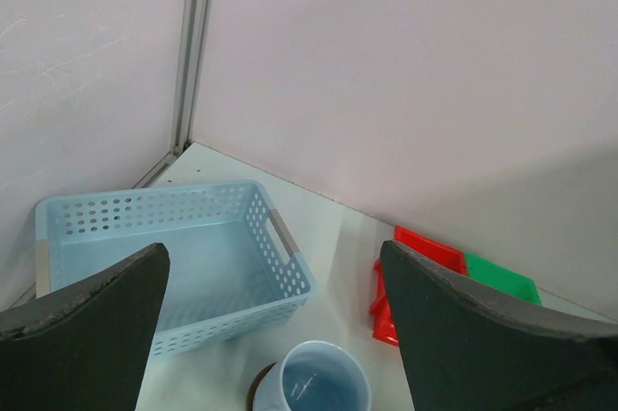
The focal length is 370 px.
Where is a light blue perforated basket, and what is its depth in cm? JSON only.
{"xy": [237, 291], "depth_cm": 52.8}
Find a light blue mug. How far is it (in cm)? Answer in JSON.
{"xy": [316, 381], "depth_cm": 41.4}
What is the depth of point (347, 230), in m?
0.683
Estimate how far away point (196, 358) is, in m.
0.442
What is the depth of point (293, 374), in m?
0.416
